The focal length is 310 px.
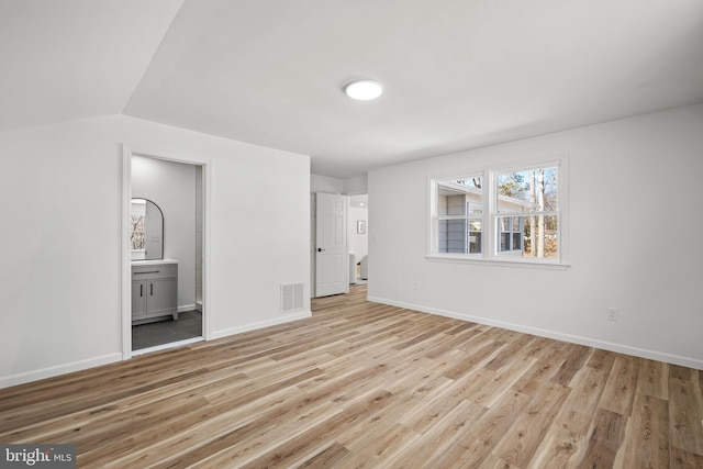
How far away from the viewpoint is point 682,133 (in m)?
3.08

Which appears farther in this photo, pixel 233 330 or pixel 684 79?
pixel 233 330

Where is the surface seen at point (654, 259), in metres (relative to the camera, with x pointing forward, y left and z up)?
(3.21, -3.10, -0.26)

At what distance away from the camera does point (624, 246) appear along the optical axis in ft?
11.1

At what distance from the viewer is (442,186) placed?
17.0 feet

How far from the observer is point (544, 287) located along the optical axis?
3922mm

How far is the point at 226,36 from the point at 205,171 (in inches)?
87.8

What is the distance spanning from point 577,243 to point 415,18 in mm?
3252

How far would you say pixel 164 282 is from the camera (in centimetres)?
475

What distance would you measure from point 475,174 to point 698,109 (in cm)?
223

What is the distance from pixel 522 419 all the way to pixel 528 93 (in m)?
2.63

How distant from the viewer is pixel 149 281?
4.60 meters

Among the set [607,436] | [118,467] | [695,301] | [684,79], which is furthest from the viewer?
[695,301]

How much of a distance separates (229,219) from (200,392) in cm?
213

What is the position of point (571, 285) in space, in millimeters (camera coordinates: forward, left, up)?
(3705, -2609, -599)

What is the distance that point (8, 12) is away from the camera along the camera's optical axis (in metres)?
1.23

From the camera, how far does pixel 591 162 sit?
3.58 meters

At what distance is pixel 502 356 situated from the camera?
3.29 meters

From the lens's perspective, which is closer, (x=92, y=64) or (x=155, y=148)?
(x=92, y=64)

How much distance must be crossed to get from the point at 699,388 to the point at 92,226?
18.3ft

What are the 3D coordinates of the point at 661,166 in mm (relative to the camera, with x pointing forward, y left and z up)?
(3184, -3159, 693)

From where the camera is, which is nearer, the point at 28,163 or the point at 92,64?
the point at 92,64

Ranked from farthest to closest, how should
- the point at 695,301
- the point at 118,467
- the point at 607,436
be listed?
1. the point at 695,301
2. the point at 607,436
3. the point at 118,467
